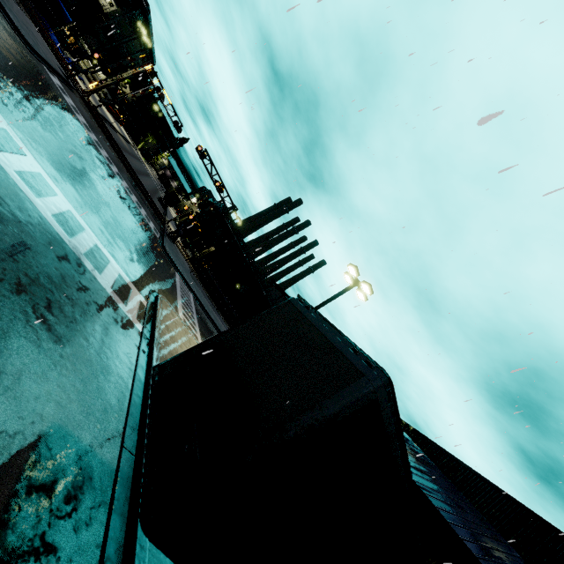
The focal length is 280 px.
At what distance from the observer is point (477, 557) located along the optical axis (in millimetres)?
8219

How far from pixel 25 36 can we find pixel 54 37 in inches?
846

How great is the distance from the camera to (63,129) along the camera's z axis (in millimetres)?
15734

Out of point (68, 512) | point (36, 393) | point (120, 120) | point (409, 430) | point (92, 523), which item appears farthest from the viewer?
point (120, 120)

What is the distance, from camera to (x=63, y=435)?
4.69 metres

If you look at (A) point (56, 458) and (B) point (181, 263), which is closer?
(A) point (56, 458)

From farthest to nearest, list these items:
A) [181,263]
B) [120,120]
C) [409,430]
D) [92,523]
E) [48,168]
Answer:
[120,120]
[181,263]
[409,430]
[48,168]
[92,523]

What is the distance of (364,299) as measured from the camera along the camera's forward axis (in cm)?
1658

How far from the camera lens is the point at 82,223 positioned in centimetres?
1073

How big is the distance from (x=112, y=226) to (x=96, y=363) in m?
9.92

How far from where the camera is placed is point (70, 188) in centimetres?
1161

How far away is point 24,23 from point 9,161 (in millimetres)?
23770

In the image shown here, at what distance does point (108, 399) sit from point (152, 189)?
59199 mm

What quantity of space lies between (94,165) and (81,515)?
20230 mm

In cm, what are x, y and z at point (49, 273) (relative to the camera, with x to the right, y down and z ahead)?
(-568, -20, 690)

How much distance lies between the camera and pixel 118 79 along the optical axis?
34844 mm

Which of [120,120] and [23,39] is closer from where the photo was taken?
[23,39]

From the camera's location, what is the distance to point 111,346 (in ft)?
25.4

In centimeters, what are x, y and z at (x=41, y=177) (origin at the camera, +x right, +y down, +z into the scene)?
(-815, -354, 957)

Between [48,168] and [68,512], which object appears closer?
[68,512]

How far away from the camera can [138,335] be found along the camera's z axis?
9.91 meters

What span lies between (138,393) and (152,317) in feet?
16.5

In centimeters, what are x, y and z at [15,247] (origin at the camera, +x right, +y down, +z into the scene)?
(-589, -77, 623)
